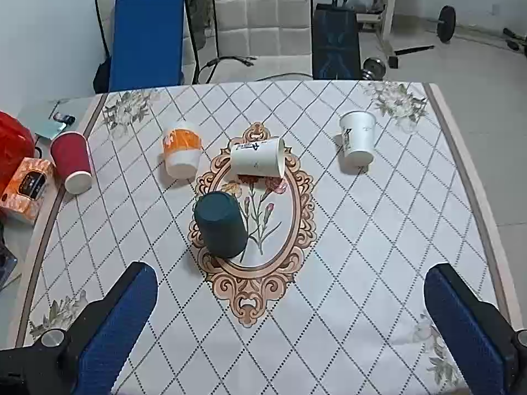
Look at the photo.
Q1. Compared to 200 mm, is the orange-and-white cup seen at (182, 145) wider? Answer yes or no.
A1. no

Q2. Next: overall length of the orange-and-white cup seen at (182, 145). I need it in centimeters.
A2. The estimated length of the orange-and-white cup seen at (182, 145) is 11.2 cm.

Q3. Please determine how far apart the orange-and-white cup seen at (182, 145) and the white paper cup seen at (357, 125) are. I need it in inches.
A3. The orange-and-white cup seen at (182, 145) and the white paper cup seen at (357, 125) sit about 12.8 in from each other.

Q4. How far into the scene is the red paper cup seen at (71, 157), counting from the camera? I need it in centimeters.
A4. The z-distance from the camera to the red paper cup seen at (71, 157) is 58.5 cm.

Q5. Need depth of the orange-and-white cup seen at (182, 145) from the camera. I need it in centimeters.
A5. The estimated depth of the orange-and-white cup seen at (182, 145) from the camera is 59.6 cm.

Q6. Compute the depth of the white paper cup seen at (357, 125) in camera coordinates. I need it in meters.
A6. Seen from the camera, the white paper cup seen at (357, 125) lies at a depth of 0.630 m.

